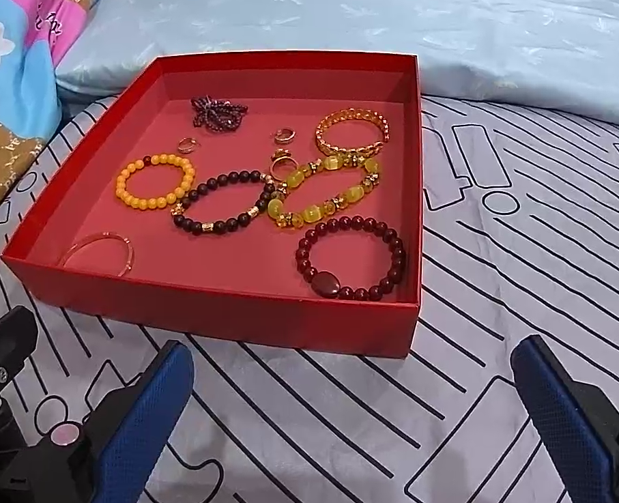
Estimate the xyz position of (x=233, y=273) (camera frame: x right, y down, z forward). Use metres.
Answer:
(-0.046, 0.013, 0.249)

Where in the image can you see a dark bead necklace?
(218, 113)

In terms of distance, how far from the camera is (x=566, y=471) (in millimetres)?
74

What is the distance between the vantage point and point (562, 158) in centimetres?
28.9

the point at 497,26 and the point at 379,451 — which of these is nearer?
the point at 379,451

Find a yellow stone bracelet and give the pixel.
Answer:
(329, 193)

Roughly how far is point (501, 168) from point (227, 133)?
22.2 centimetres

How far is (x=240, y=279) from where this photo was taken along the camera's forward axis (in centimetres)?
24.6

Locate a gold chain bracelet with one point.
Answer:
(353,134)

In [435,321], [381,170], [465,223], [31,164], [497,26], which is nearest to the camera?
[435,321]

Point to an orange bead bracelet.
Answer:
(156, 190)

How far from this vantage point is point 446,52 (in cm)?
34.3

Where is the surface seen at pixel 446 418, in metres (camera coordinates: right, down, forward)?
(0.064, 0.081, 0.184)

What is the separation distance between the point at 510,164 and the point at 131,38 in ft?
1.391

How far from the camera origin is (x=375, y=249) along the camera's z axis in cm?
24.9

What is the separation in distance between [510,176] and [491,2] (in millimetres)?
324

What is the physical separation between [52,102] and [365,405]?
1.419ft

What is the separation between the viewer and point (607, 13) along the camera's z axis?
0.456 metres

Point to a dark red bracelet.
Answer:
[351, 267]

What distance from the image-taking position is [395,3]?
43.1cm

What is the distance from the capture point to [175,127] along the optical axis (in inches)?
13.91

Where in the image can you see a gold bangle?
(102, 253)

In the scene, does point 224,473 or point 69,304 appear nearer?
point 224,473
